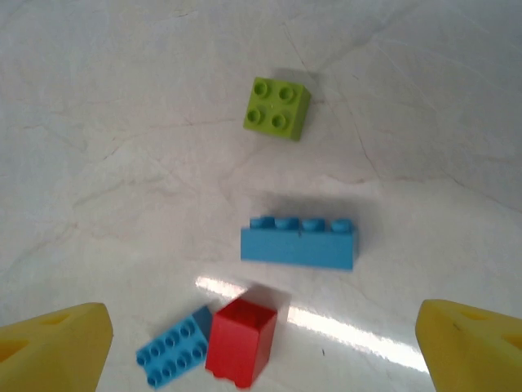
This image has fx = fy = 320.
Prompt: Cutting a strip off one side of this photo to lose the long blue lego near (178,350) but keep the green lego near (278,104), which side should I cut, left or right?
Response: left

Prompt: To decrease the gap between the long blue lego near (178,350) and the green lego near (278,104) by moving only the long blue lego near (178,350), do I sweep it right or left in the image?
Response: right

